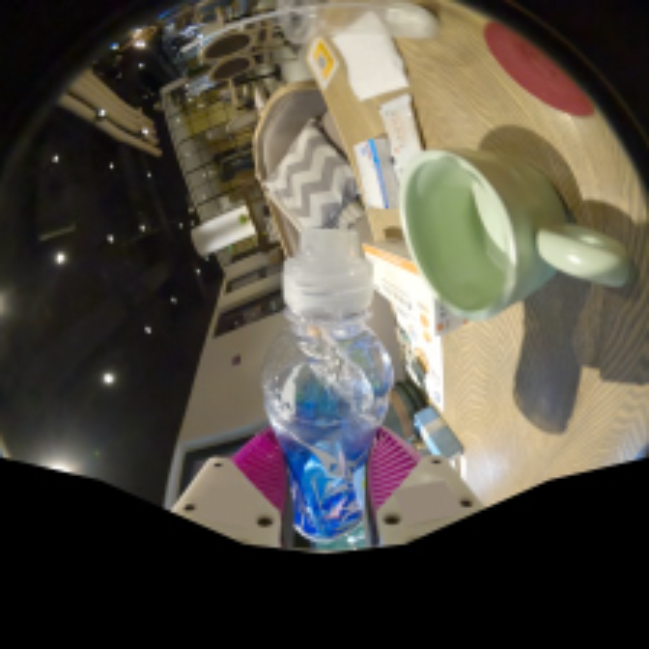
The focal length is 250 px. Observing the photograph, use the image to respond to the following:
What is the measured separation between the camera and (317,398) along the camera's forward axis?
0.092 meters

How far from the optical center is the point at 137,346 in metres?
2.492

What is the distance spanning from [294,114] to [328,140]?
7.64 inches

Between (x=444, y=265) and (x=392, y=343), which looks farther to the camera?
(x=392, y=343)

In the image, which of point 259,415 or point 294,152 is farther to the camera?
point 259,415

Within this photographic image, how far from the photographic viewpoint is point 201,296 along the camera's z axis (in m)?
4.857

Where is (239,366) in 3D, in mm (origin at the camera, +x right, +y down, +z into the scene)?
(-990, 493, 2736)

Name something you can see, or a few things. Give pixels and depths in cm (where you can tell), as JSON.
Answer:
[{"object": "red round mat", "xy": [540, 65]}, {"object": "clear plastic water bottle", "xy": [325, 392]}, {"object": "pale green mug", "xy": [479, 227], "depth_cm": 15.4}, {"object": "wooden table", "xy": [566, 146]}, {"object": "dark speckled floor", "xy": [117, 291], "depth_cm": 239.2}]

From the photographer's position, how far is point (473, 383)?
27.5 centimetres

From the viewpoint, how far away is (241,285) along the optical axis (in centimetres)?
536.1

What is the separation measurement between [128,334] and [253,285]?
2.968 meters

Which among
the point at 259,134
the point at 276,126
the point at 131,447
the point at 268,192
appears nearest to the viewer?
the point at 276,126

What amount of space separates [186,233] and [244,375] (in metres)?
3.631

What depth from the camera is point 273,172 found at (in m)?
1.034

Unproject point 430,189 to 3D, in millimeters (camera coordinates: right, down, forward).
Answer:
(68, -88, 139)

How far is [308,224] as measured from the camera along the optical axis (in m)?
1.083

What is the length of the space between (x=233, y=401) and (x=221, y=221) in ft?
12.208

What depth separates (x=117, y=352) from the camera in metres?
2.066
